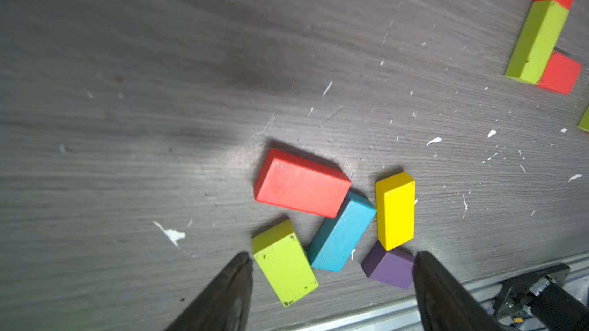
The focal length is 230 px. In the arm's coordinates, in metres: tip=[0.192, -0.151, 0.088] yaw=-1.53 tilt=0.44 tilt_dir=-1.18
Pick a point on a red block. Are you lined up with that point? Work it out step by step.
Red block: pixel (295, 183)
Spot straight below the gripper: (289, 190)
Error right in the image ≈ 0.004 m
Error up in the image ≈ 0.003 m
Image right, in the arm's axes = (cos(yaw), sin(yaw)) = (cos(-1.53), sin(-1.53)) = (0.041, -0.999)
Image up, in the arm's axes = (-sin(yaw), cos(yaw)) = (0.999, 0.041)
Move = error right × image right + error up × image up = 0.004 × (0.041, -0.999) + 0.003 × (0.999, 0.041) = (0.003, -0.004) m
Goal = tip + move = (0.192, -0.151) + (0.003, -0.004) = (0.195, -0.155) m
Distance to move = √(0.003² + (-0.004)²) = 0.005 m
Lined up (within 0.02 m)? 0.005 < 0.02, so yes
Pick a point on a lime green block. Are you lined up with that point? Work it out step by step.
Lime green block: pixel (547, 16)
Spot straight below the gripper: (289, 190)
Error right in the image ≈ 0.214 m
Error up in the image ≈ 0.102 m
Image right, in the arm's axes = (cos(yaw), sin(yaw)) = (cos(-1.53), sin(-1.53)) = (0.041, -0.999)
Image up, in the arm's axes = (-sin(yaw), cos(yaw)) = (0.999, 0.041)
Move = error right × image right + error up × image up = 0.214 × (0.041, -0.999) + 0.102 × (0.999, 0.041) = (0.111, -0.210) m
Goal = tip + move = (0.192, -0.151) + (0.111, -0.210) = (0.303, -0.361) m
Distance to move = √(0.111² + (-0.210)²) = 0.238 m
Lined up (within 0.02 m)? 0.238 ≥ 0.02, so no
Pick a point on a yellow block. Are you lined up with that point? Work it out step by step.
Yellow block: pixel (396, 189)
Spot straight below the gripper: (289, 190)
Error right in the image ≈ 0.084 m
Error up in the image ≈ -0.019 m
Image right, in the arm's axes = (cos(yaw), sin(yaw)) = (cos(-1.53), sin(-1.53)) = (0.041, -0.999)
Image up, in the arm's axes = (-sin(yaw), cos(yaw)) = (0.999, 0.041)
Move = error right × image right + error up × image up = 0.084 × (0.041, -0.999) + (-0.019) × (0.999, 0.041) = (-0.016, -0.085) m
Goal = tip + move = (0.192, -0.151) + (-0.016, -0.085) = (0.176, -0.236) m
Distance to move = √((-0.016)² + (-0.085)²) = 0.086 m
Lined up (within 0.02 m)? 0.086 ≥ 0.02, so no
